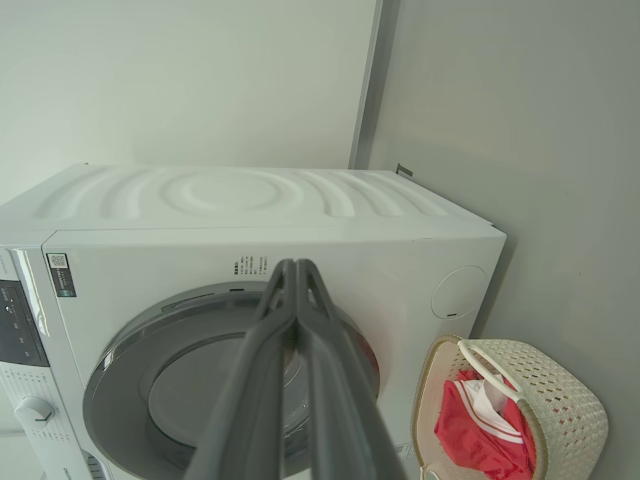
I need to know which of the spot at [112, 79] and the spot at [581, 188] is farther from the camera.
spot at [112, 79]
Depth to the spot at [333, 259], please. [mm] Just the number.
356
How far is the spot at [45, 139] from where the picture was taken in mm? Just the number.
569
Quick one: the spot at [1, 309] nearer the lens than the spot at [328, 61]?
Yes
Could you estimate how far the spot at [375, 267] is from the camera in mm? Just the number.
376
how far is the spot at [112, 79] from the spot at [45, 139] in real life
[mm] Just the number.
177
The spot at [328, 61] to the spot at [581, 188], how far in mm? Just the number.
511
